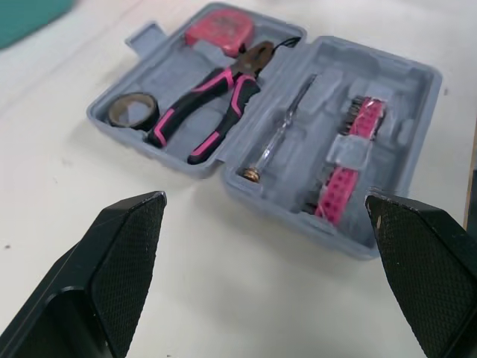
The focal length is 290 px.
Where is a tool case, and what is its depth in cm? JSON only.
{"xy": [350, 70], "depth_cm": 27.7}
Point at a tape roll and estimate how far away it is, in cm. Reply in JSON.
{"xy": [135, 111], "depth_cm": 25.0}
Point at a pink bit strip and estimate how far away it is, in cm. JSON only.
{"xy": [214, 136], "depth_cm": 22.7}
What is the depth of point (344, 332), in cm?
17.2
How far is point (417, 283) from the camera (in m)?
0.07
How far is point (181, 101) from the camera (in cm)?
24.8
